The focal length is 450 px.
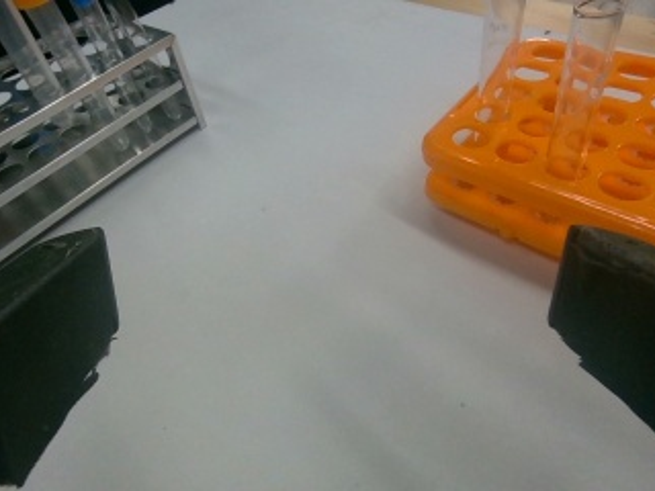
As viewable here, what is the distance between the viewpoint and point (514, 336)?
20.3 cm

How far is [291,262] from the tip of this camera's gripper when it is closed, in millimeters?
134

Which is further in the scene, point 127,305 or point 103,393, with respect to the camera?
point 127,305

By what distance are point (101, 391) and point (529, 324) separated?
0.202 m

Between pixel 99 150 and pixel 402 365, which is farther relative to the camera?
pixel 99 150

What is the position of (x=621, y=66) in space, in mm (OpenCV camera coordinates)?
(157, -96, 247)

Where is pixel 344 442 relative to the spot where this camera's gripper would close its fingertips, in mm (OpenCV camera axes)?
(5, 74, 68)

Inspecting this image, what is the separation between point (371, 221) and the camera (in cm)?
25.8

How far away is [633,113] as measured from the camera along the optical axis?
0.718 feet

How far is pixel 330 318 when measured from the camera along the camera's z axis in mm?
220

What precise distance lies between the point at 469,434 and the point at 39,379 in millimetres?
161

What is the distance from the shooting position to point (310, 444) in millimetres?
182

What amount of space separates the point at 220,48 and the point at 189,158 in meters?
0.173

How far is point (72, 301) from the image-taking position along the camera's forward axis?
0.070 meters

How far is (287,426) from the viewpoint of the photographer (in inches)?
7.38

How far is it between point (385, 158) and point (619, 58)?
0.445ft

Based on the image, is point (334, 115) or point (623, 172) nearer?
point (623, 172)

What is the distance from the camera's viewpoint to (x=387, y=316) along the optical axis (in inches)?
8.55

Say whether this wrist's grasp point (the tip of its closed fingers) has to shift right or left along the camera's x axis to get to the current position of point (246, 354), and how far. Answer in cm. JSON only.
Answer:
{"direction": "left", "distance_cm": 4.1}

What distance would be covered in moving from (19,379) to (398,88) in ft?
1.095

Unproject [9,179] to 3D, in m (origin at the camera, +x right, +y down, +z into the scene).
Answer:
(-0.194, -0.040, 0.257)

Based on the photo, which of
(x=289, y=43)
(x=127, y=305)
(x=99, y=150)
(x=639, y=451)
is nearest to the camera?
(x=639, y=451)

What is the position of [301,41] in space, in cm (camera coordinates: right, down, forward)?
(-2.5, -19.1, 41.6)

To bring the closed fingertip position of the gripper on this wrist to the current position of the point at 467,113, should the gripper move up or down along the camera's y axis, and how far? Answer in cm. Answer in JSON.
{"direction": "up", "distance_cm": 7.5}

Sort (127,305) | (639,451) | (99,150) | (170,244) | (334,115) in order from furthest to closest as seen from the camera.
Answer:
(334,115), (99,150), (170,244), (127,305), (639,451)

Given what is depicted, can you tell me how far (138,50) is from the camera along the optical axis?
0.913 feet
